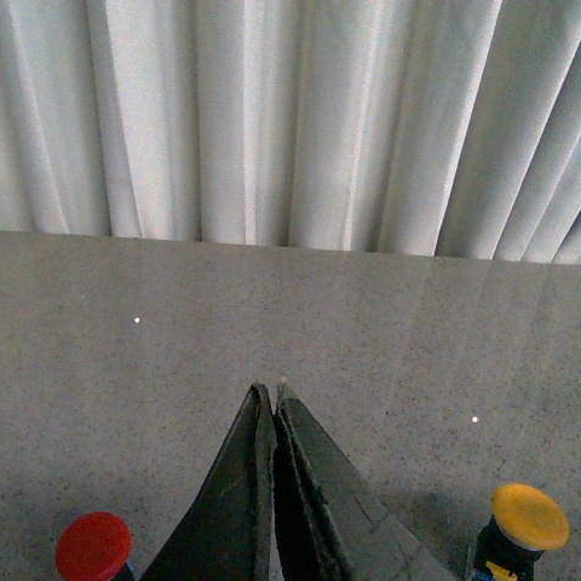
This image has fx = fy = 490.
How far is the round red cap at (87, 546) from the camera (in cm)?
24.8
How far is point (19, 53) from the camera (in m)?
0.579
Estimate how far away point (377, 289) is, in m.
0.619
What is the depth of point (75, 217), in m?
0.736
